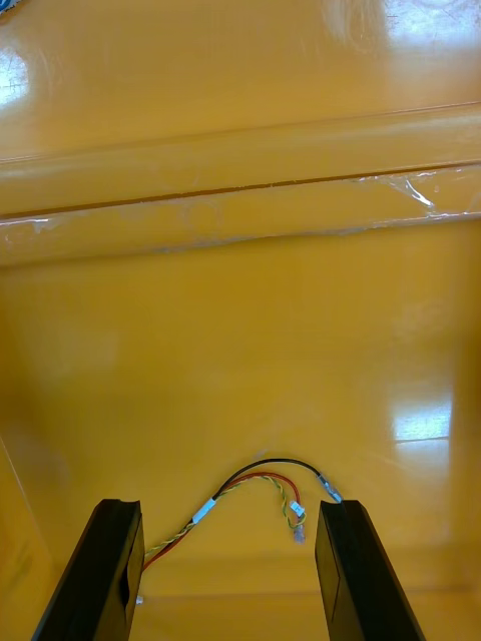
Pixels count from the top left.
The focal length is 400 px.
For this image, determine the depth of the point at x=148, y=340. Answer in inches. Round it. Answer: Approximately 8 inches.
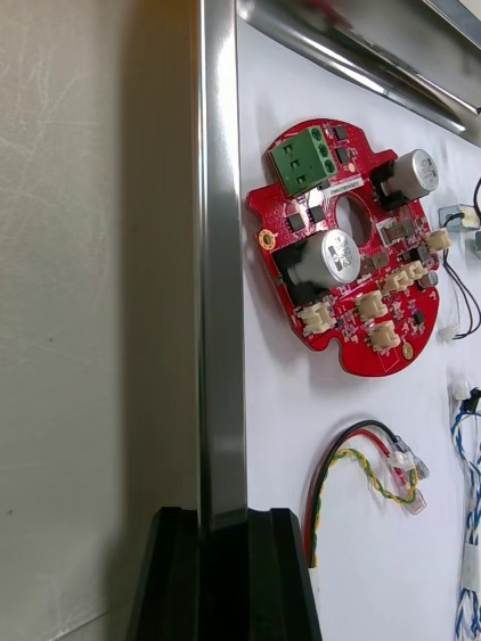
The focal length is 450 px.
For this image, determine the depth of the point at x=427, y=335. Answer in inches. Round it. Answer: Approximately 7 inches.
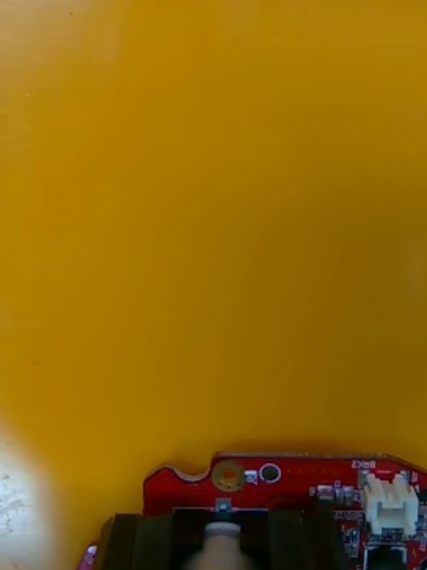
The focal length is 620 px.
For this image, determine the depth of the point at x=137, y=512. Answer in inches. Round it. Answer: Approximately 5 inches.
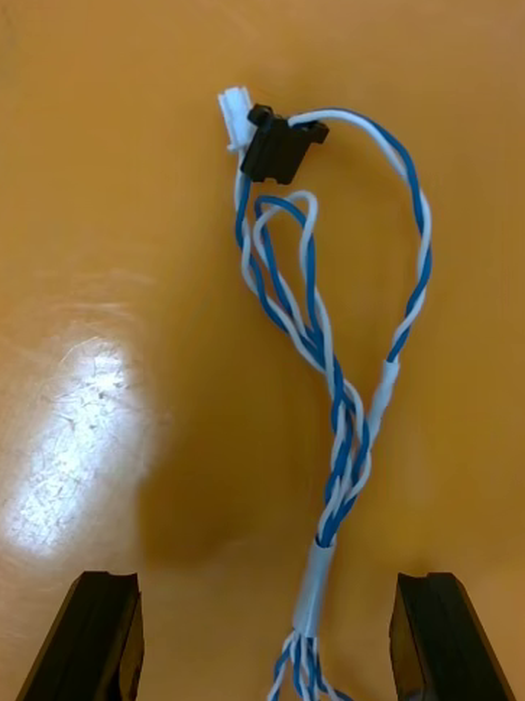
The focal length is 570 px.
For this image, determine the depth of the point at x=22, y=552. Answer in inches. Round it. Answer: Approximately 5 inches.
